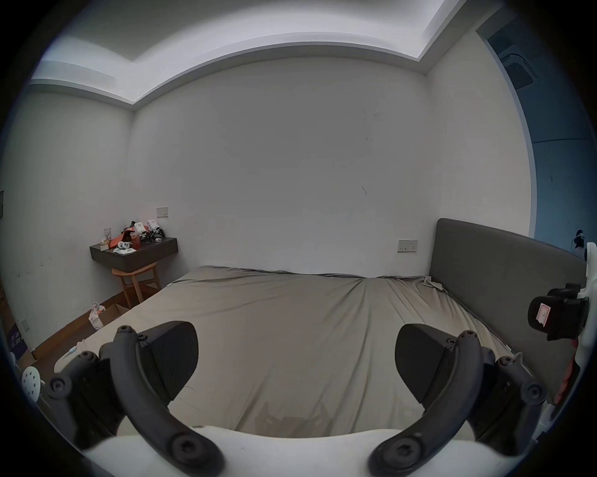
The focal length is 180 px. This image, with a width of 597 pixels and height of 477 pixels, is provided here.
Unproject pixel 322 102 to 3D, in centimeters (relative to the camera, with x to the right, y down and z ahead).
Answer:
(17.8, -104.0, 107.2)

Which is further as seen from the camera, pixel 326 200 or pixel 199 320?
pixel 326 200

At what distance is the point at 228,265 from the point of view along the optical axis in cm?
141.8

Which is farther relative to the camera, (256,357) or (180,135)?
(180,135)

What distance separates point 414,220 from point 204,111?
199.3 cm

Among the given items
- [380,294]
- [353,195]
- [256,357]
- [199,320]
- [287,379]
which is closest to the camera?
[287,379]

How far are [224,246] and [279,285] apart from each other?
1.952 ft

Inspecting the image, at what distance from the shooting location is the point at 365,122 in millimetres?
1076

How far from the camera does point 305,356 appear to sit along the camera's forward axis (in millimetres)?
572

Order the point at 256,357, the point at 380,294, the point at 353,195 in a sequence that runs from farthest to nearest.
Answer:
the point at 353,195
the point at 380,294
the point at 256,357

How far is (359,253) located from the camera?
1.286m

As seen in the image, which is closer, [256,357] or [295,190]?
[256,357]

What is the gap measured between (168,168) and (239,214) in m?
0.906

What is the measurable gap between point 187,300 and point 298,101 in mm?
1571

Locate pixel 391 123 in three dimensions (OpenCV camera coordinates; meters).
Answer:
(0.706, -0.891, 1.051)

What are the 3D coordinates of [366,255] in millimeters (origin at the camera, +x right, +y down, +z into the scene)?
(511, 121, 1284)

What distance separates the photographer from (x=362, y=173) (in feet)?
3.821

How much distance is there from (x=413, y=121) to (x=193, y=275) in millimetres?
2139

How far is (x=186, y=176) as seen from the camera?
1.292m

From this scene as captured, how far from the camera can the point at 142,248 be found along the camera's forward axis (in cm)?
103.4

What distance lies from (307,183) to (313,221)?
0.899ft

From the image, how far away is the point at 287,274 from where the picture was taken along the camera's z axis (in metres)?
1.347

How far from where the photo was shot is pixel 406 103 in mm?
987
